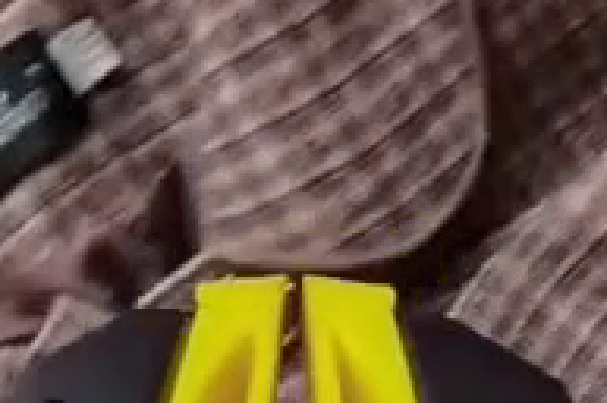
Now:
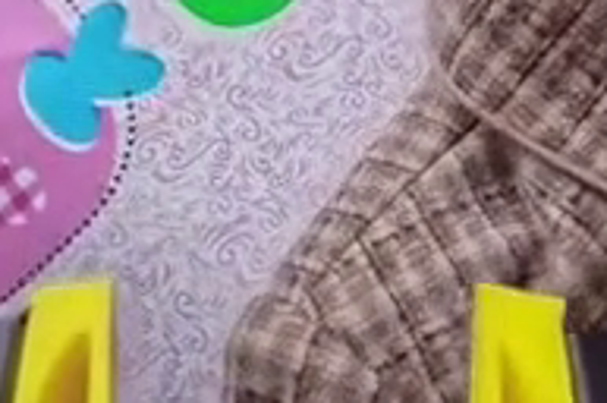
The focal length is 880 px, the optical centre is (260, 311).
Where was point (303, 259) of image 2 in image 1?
out of view
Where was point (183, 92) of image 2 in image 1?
out of view
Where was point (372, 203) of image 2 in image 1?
out of view
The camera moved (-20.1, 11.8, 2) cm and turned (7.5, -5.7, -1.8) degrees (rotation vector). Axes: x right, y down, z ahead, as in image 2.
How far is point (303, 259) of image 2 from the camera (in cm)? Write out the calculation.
Match in image 1: out of view, so can't triangulate
Depth ≈ 20.6 cm
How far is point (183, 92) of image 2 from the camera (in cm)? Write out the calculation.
Match in image 1: out of view, so can't triangulate
Depth ≈ 23.7 cm
